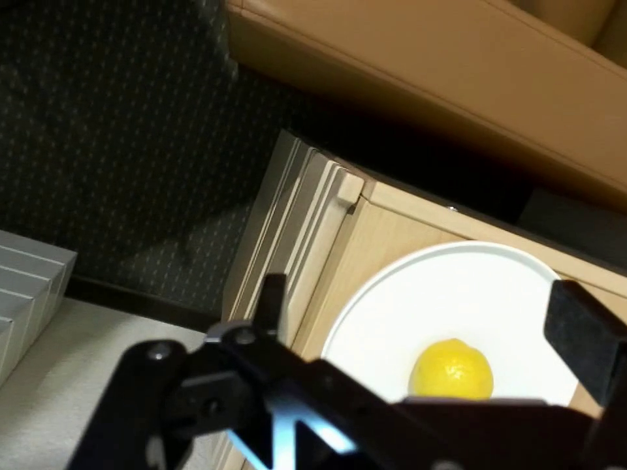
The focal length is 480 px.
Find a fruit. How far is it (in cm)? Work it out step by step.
Pixel: (450, 374)
Edge pixels: (414, 366), (491, 370)
Span in the image = √((491 - 414)² + (370 - 366)²) = 77 px
Physical span ≈ 7.3 cm
Distance = focal length × physical span / span in the image = 480 × 7.3 / 77 = 45.5 cm
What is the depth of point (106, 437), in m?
0.083
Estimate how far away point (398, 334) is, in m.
0.450
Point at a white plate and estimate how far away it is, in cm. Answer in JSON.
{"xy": [465, 291], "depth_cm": 45.2}
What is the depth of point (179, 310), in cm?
116.7
